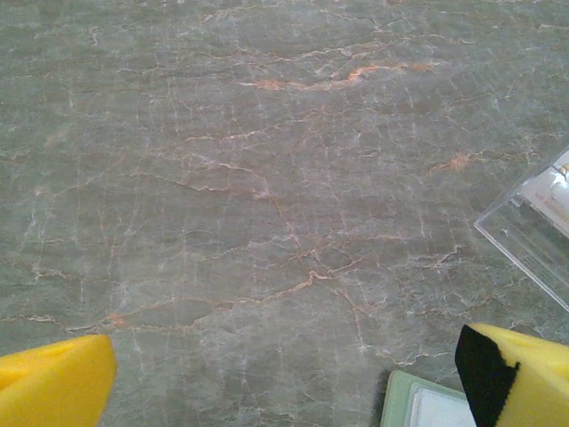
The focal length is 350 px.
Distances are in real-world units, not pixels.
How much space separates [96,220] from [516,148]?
12.90 inches

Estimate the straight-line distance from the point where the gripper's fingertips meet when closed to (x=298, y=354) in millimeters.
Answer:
126

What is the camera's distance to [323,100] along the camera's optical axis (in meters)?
0.289

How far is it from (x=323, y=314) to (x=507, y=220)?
0.159 meters

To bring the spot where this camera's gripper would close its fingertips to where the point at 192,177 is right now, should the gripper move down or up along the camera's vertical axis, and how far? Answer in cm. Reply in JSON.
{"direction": "up", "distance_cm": 6.1}

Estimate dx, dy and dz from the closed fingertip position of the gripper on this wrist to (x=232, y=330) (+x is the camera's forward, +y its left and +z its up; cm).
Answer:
(11.8, 3.0, -3.6)

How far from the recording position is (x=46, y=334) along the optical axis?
20.2 cm

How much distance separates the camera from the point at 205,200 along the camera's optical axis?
0.800ft

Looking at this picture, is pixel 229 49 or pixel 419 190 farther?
pixel 229 49

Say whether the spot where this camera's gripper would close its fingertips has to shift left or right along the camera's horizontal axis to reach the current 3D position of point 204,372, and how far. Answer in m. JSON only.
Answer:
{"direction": "left", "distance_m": 0.045}

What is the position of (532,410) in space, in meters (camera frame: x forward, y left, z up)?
(0.067, -0.049, -0.038)

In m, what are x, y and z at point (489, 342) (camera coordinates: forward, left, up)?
(0.079, -0.048, -0.029)

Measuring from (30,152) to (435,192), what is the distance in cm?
29.6

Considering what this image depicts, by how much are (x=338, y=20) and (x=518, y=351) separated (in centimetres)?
33.4

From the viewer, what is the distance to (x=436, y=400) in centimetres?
19.6

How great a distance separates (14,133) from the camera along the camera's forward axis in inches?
9.93

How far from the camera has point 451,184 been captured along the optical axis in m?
0.267

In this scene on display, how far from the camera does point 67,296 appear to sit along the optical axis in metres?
0.211

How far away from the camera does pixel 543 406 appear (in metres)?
0.065

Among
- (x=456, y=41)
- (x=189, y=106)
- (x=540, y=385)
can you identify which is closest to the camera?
(x=540, y=385)

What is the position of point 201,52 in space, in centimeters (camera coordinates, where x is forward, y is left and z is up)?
(29.8, 6.8, 13.8)

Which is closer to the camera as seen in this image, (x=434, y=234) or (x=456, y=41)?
(x=434, y=234)

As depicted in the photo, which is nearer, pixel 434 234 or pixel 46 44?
pixel 434 234

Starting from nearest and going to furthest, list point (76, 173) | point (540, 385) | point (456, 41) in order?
point (540, 385)
point (76, 173)
point (456, 41)

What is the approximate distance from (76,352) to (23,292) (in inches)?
6.72

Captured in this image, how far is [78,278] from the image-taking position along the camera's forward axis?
0.707 ft

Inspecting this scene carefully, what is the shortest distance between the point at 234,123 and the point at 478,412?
237mm
